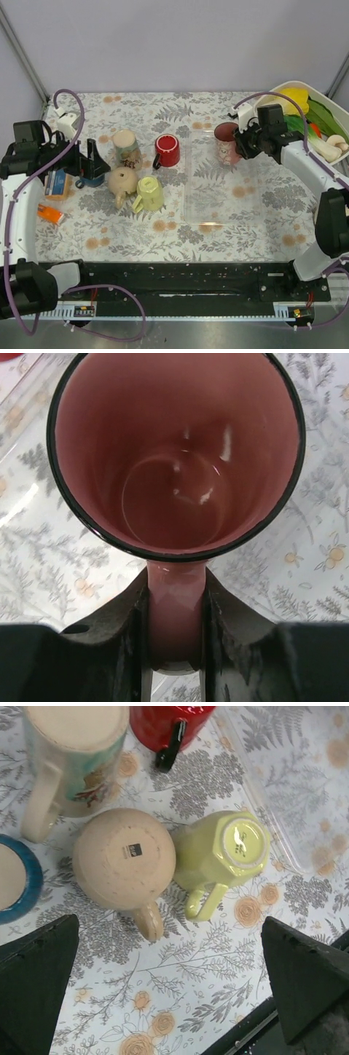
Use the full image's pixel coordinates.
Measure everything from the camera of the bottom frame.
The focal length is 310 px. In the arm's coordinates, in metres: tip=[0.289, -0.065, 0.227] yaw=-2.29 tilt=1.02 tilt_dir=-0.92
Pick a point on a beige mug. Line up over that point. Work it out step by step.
Beige mug: at (123, 858)
Spot straight below the gripper: (111, 920)
Error right in the image: about -0.001 m
Error up in the image: about 0.055 m
Image right, in the arm's axes = (cos(yaw), sin(yaw)) = (cos(-2.29), sin(-2.29)) = (-0.659, -0.752)
Image up, in the arm's axes = (-sin(yaw), cos(yaw)) = (0.752, -0.659)
Move = error right * image right + error up * image up = -0.001 * (-0.659, -0.752) + 0.055 * (0.752, -0.659) = (0.042, -0.035) m
New position = tip + move = (0.289, -0.065) + (0.042, -0.035) = (0.331, -0.100) m
Length of the move = sqrt(0.042^2 + (-0.035)^2) = 0.055 m
Lined up before moving (within 0.02 m)? 0.055 >= 0.02, so no
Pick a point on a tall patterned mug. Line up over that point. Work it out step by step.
Tall patterned mug: at (74, 750)
Spot straight below the gripper: (111, 920)
Error right in the image: about -0.046 m
Error up in the image: about 0.119 m
Image right, in the arm's axes = (cos(yaw), sin(yaw)) = (cos(-2.29), sin(-2.29)) = (-0.659, -0.752)
Image up, in the arm's axes = (-sin(yaw), cos(yaw)) = (0.752, -0.659)
Move = error right * image right + error up * image up = -0.046 * (-0.659, -0.752) + 0.119 * (0.752, -0.659) = (0.120, -0.044) m
New position = tip + move = (0.289, -0.065) + (0.120, -0.044) = (0.409, -0.109) m
Length of the move = sqrt(0.120^2 + (-0.044)^2) = 0.128 m
Lined up before moving (within 0.02 m)? 0.128 >= 0.02, so no
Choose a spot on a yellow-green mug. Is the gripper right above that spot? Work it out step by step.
Yellow-green mug: at (223, 848)
Spot straight below the gripper: (111, 920)
Error right in the image: about 0.083 m
Error up in the image: about 0.065 m
Image right, in the arm's axes = (cos(yaw), sin(yaw)) = (cos(-2.29), sin(-2.29)) = (-0.659, -0.752)
Image up, in the arm's axes = (-sin(yaw), cos(yaw)) = (0.752, -0.659)
Move = error right * image right + error up * image up = 0.083 * (-0.659, -0.752) + 0.065 * (0.752, -0.659) = (-0.006, -0.105) m
New position = tip + move = (0.289, -0.065) + (-0.006, -0.105) = (0.283, -0.170) m
Length of the move = sqrt((-0.006)^2 + (-0.105)^2) = 0.105 m
Lined up (within 0.02 m)? 0.105 >= 0.02, so no
